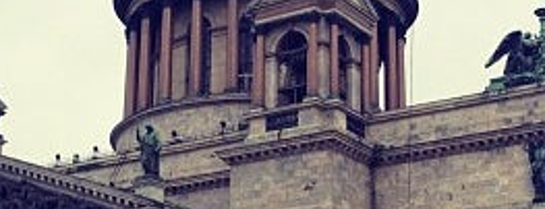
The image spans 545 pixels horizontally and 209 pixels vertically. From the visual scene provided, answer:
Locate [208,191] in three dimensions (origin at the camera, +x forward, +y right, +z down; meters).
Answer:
(42.61, -2.22, 3.00)

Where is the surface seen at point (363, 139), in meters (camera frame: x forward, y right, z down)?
(41.00, 3.03, 1.17)

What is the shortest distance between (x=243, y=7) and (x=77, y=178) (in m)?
17.2

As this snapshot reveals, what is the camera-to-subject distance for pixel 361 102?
4287cm

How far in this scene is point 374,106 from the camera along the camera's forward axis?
4662 cm

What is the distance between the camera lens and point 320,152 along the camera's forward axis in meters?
38.7

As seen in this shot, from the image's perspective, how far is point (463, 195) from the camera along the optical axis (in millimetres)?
38532

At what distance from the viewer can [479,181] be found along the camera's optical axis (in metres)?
38.4

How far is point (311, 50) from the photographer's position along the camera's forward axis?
40601 mm

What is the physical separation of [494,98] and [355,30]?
574 centimetres

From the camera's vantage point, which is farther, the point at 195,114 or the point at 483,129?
the point at 195,114

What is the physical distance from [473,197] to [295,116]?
20.8ft

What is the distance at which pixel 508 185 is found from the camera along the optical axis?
37.9m

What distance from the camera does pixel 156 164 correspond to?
37545 mm

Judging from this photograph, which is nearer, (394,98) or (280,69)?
(280,69)

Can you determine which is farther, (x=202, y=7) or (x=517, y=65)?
(x=202, y=7)

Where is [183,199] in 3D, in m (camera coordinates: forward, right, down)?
(43.16, -3.11, 3.33)

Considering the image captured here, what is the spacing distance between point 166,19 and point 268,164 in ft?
49.9

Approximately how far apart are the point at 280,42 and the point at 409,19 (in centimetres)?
1634

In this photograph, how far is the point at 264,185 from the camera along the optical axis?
39.6 m

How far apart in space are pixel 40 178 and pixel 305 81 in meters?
9.68
